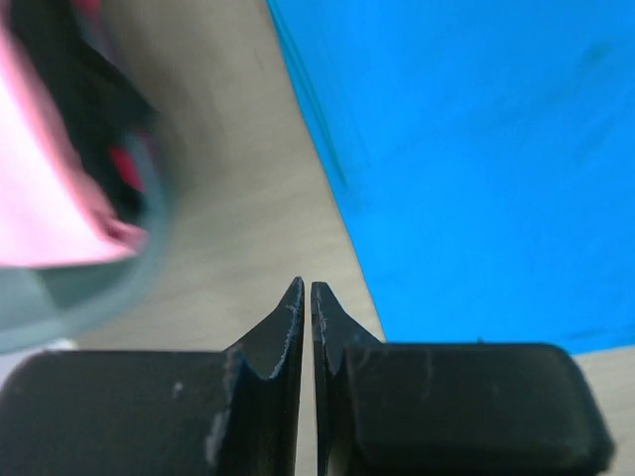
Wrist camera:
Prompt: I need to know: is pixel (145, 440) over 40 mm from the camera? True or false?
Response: false

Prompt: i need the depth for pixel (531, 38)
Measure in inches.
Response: 9.3 in

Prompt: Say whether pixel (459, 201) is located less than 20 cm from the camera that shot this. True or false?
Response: false

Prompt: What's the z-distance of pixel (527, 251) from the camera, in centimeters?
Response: 27.1 cm

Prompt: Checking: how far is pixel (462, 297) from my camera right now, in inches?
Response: 11.3 in

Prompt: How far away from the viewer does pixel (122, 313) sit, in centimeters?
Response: 34.5 cm

